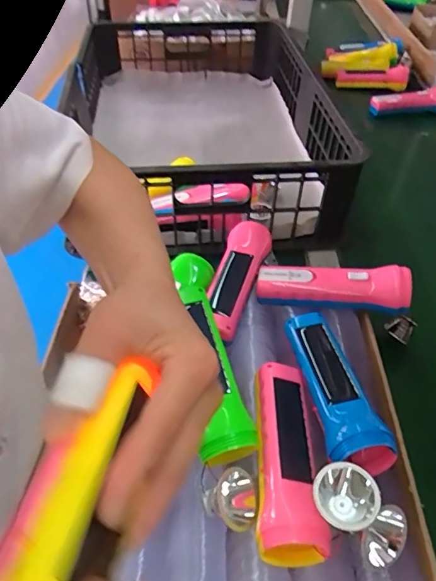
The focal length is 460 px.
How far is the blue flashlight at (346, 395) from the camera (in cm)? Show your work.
Opposite edges: (287, 320), (378, 475)
Actual span ≈ 15.7 cm
Span in pixels = sqrt((378 - 287)^2 + (475 - 320)^2) = 180 px
Distance = focal length * actual span / span in pixels = 460 * 15.7 / 180 = 40.1 cm
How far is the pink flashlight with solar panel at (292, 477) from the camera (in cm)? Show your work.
Opposite edges: (293, 367), (293, 567)
Actual span ≈ 16.2 cm
Span in pixels = 567 - 367 = 200 px
Distance = focal length * actual span / span in pixels = 460 * 16.2 / 200 = 37.3 cm
